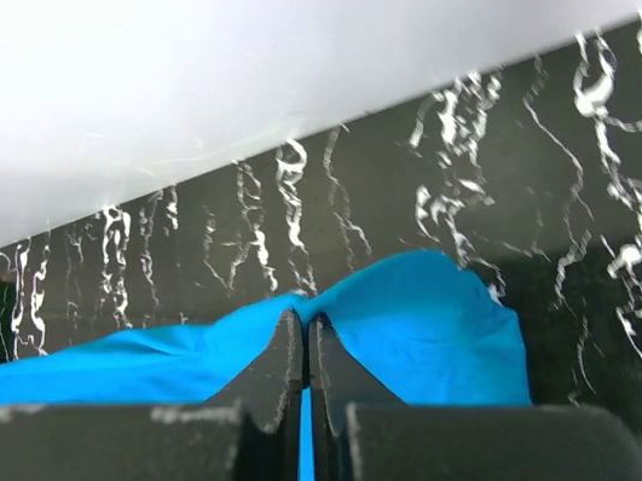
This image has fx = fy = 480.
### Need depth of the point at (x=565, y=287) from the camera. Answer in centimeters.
~28.5 cm

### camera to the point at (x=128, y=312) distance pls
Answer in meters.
~0.453 m

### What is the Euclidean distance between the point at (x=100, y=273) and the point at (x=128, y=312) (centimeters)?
~6.0 cm

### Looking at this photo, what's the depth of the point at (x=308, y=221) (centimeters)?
~37.6 cm

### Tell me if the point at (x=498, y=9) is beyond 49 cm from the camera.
no

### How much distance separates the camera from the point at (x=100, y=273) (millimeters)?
~481 mm

